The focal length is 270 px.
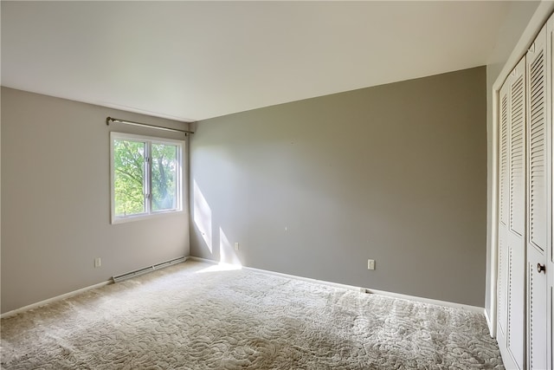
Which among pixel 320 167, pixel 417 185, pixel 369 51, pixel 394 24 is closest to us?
pixel 394 24

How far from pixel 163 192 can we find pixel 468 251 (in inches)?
166

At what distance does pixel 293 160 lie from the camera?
12.1 feet

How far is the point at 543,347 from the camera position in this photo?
124 centimetres

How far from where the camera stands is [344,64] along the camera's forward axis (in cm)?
249

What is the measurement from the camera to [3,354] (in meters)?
2.14

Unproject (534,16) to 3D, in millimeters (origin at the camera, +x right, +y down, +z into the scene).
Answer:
(1212, -790, 1280)

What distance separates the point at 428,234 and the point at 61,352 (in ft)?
11.4

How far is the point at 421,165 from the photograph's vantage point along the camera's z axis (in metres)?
2.89

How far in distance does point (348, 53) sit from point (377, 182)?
4.85 feet

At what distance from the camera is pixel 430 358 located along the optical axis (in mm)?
2027

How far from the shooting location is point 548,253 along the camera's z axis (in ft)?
3.90

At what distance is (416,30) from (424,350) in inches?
94.3

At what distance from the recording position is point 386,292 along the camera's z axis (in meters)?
3.09

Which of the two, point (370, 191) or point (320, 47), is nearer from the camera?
point (320, 47)

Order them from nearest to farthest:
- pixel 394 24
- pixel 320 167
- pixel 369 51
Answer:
pixel 394 24
pixel 369 51
pixel 320 167

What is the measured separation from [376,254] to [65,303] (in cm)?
355

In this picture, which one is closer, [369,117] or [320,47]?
[320,47]

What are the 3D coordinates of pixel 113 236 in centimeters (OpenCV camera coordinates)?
(-222, 70, 371)

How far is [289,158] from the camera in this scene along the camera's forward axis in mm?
3725

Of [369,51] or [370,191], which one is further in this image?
[370,191]

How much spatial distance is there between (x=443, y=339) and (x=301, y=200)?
2.04 meters

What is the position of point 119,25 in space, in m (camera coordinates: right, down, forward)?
(-1.04, -1.05, 1.79)
